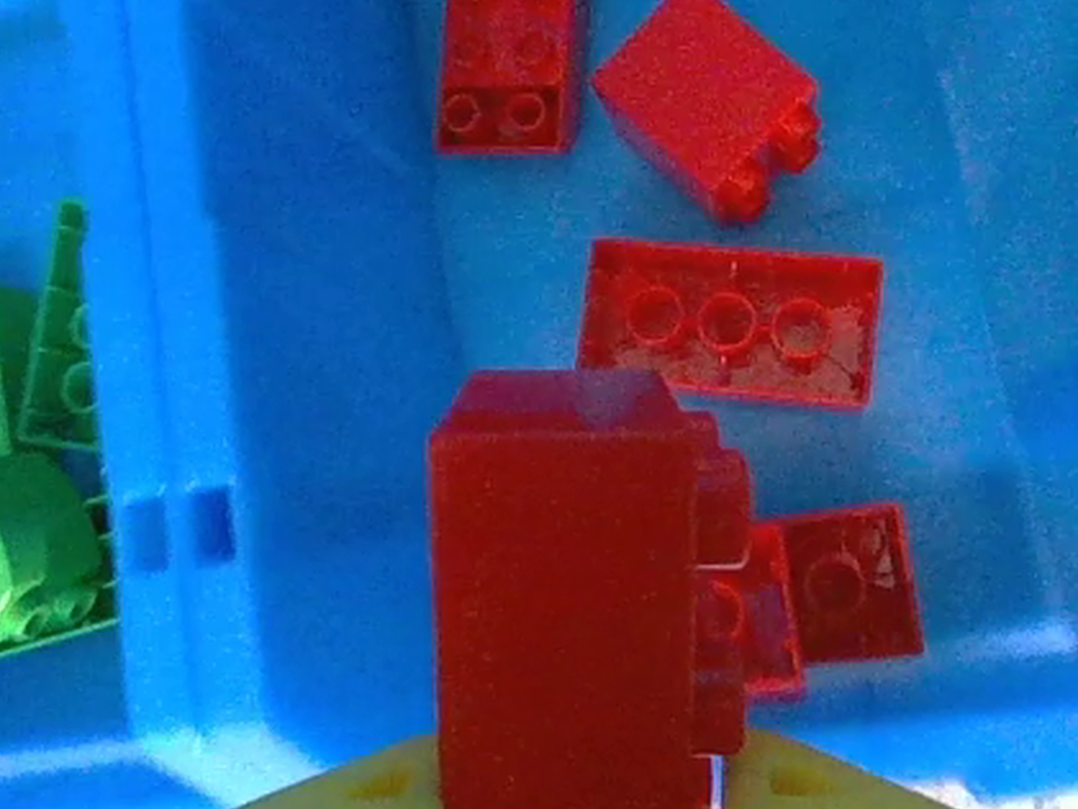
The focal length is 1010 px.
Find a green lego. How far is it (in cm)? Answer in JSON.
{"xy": [57, 404], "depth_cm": 25.8}
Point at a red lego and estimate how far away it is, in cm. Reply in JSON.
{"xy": [696, 91], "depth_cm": 21.5}
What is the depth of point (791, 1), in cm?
24.1
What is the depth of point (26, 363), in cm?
27.1
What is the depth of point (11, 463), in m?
0.236
